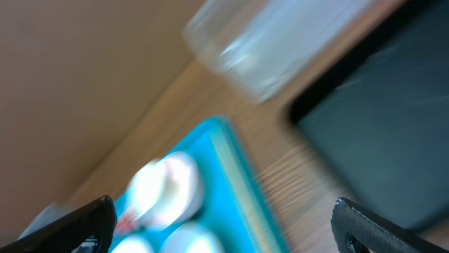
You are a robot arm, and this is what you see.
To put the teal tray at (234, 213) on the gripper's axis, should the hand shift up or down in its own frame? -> Move down.
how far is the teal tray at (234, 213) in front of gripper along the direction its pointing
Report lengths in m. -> 0.181 metres from the fingertips.
